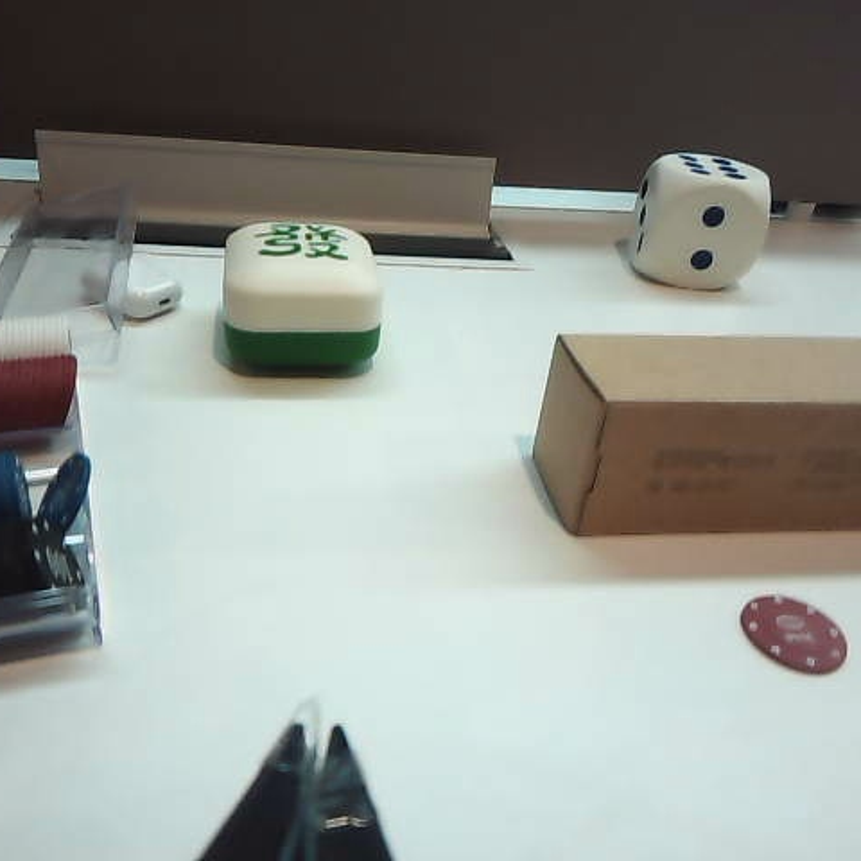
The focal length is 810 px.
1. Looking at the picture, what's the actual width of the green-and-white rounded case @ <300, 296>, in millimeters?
82 mm
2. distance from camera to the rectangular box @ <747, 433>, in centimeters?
33.7 cm
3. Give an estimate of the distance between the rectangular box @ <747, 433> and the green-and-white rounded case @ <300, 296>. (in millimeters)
223 mm
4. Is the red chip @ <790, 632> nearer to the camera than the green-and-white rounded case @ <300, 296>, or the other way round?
the red chip
